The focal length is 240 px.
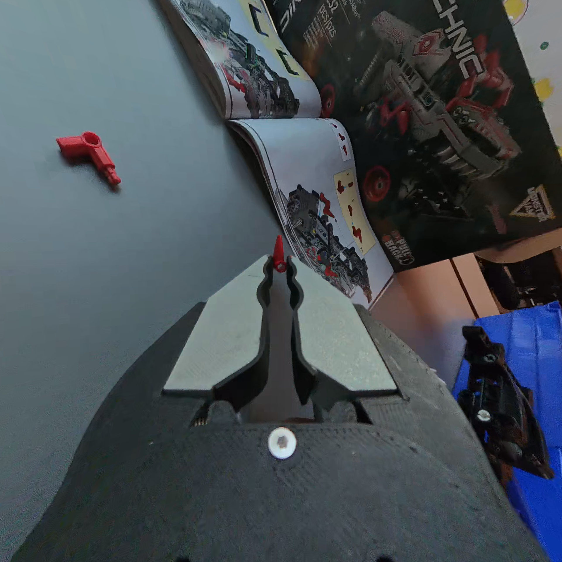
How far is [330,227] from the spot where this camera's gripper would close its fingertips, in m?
0.087

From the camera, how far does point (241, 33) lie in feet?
0.635

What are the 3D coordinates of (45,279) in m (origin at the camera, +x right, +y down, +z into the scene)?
(-0.093, -0.001, 0.093)

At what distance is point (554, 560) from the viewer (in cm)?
25.5

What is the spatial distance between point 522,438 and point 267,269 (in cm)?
14.6

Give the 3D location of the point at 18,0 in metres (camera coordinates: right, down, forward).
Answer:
(-0.122, -0.131, 0.110)

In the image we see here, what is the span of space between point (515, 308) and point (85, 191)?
2.509m

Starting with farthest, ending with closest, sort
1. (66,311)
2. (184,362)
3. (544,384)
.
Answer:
1. (544,384)
2. (66,311)
3. (184,362)

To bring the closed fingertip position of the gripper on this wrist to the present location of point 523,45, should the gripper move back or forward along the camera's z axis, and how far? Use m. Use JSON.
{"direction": "forward", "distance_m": 0.092}

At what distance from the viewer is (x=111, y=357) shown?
100mm

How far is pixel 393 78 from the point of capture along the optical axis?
0.197m

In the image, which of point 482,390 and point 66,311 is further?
point 482,390

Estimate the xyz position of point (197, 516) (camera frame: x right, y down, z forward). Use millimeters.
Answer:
(-14, 40, 40)

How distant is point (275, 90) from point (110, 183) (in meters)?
0.155

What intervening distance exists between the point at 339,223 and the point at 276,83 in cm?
12.8

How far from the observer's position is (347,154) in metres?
0.235

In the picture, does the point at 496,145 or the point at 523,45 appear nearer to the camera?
the point at 496,145

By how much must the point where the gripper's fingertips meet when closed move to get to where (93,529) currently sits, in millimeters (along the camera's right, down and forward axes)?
(-30, 55, -114)

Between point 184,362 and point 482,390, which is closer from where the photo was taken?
point 184,362

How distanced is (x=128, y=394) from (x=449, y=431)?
0.081m

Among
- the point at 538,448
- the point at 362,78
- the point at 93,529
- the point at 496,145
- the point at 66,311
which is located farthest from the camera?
the point at 362,78

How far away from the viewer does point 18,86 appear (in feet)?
0.336

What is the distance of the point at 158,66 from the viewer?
5.81 inches

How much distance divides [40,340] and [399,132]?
27.9cm

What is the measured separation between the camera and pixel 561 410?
204mm

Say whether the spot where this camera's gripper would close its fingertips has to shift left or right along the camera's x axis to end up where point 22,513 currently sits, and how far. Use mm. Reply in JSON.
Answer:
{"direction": "left", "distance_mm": 83}

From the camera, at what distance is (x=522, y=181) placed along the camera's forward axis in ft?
0.585
